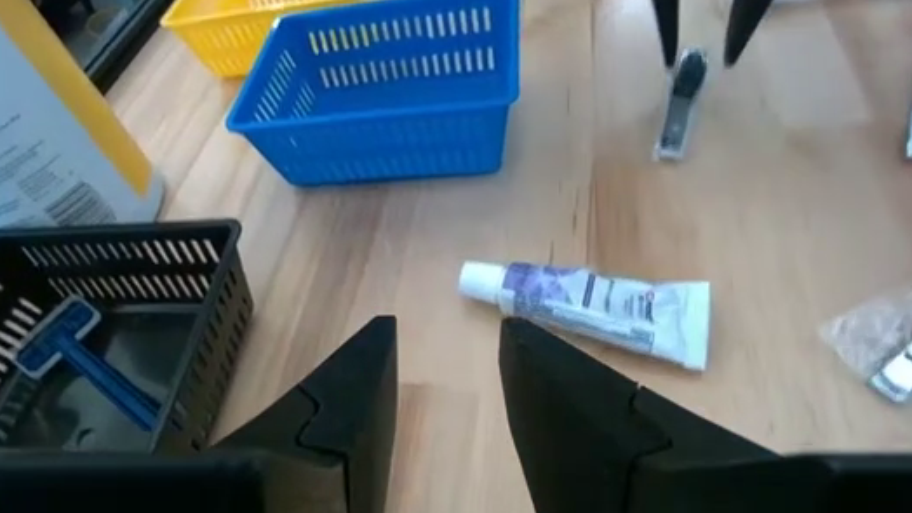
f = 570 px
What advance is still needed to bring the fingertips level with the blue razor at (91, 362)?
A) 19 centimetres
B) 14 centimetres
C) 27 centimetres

B

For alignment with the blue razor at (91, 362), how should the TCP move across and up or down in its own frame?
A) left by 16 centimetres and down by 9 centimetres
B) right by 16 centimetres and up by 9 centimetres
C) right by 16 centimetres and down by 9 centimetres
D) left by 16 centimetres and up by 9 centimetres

A

